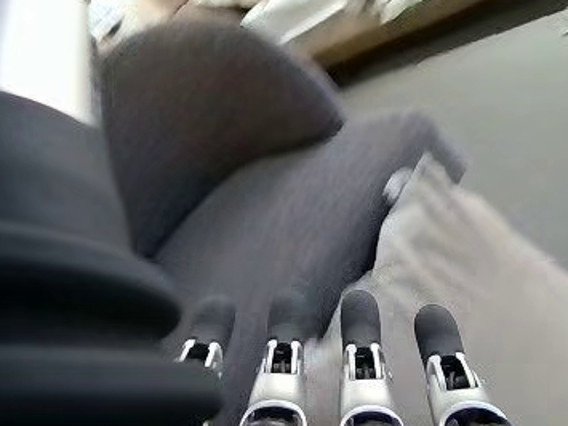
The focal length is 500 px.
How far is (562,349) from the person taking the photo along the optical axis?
1.856 ft

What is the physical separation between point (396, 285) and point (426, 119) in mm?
281

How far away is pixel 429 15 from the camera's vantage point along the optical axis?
1491 millimetres

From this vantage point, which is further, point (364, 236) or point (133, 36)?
point (133, 36)

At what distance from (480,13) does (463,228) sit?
3.605ft

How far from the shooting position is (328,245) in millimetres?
640

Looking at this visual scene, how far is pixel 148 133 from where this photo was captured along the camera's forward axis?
104.9 cm

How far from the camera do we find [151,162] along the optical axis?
3.488 feet

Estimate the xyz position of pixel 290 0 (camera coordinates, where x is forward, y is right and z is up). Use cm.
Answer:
(200.5, 2.9, 85.9)

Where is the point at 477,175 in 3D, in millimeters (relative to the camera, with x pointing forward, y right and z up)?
(1086, 432, 84)

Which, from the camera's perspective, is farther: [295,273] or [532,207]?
[532,207]

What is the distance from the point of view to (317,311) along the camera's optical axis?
610mm

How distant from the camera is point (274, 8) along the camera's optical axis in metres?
2.090

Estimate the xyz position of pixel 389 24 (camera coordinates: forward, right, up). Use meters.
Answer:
(1.589, 0.344, 0.610)

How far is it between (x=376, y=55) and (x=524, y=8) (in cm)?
54.1

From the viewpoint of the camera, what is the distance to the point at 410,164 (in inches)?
27.04

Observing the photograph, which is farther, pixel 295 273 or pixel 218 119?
pixel 218 119

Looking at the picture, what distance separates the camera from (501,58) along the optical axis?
4.273 ft

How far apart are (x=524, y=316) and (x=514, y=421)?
11.3cm

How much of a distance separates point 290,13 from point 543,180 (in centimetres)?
143.7

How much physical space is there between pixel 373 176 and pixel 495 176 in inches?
19.39
